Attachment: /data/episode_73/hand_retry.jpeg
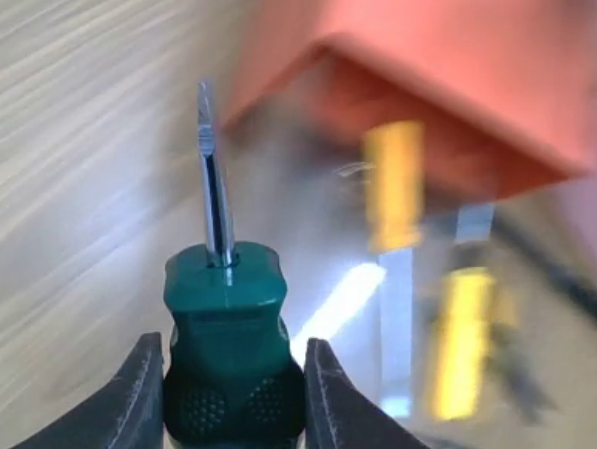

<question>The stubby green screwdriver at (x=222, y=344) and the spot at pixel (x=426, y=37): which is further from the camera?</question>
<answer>spot at pixel (x=426, y=37)</answer>
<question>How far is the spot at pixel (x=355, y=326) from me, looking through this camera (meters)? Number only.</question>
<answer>0.416</answer>
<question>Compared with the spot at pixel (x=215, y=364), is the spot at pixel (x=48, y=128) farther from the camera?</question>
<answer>yep</answer>
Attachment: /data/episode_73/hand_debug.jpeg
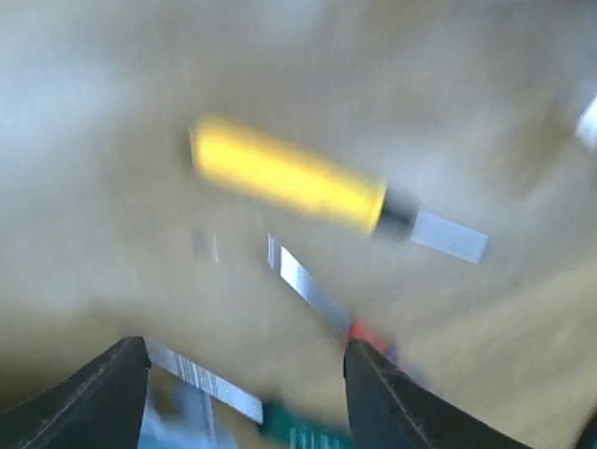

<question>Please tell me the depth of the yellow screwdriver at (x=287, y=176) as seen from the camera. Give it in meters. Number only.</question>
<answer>0.245</answer>
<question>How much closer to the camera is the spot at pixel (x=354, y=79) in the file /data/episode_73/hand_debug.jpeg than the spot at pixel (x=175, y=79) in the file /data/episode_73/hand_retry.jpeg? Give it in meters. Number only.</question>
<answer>0.126</answer>
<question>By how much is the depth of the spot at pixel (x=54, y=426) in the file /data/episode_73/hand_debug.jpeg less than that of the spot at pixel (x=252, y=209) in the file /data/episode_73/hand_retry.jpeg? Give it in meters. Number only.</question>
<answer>0.309</answer>
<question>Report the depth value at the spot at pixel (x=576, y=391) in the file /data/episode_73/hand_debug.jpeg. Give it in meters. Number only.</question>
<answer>0.330</answer>
